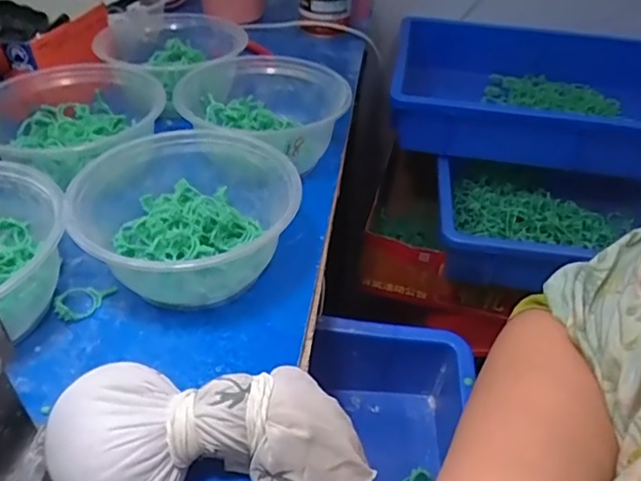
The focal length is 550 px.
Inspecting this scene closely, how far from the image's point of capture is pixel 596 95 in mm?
771

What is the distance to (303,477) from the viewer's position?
246 mm

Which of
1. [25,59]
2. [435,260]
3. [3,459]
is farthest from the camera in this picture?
[435,260]

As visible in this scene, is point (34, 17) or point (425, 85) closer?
point (34, 17)

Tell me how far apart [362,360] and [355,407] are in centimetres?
4.3

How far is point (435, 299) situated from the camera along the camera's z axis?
0.710 m

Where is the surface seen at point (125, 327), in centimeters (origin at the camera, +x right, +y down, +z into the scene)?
(-11.6, 5.2, 32.8)

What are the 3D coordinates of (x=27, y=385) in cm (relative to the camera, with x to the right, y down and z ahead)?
(-15.6, 7.8, 29.3)

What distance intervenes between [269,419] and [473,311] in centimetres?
51.6

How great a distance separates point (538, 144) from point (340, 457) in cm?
50.0

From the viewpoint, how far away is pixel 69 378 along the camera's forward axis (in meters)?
0.301

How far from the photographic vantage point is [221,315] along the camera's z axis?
0.336 meters

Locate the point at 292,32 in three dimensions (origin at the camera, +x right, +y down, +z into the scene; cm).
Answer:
(-3.4, -25.1, 66.4)

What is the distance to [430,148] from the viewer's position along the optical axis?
0.681 metres

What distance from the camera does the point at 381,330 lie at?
0.411 m

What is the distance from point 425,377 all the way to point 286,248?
6.19 inches

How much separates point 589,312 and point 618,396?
0.048 metres

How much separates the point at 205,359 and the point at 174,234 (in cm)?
7.6

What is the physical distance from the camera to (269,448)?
0.240 m

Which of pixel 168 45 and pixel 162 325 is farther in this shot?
pixel 168 45

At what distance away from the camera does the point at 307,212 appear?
0.412m

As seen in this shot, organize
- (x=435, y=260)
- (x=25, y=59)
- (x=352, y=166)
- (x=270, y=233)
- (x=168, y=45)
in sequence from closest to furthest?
(x=270, y=233) < (x=25, y=59) < (x=168, y=45) < (x=435, y=260) < (x=352, y=166)
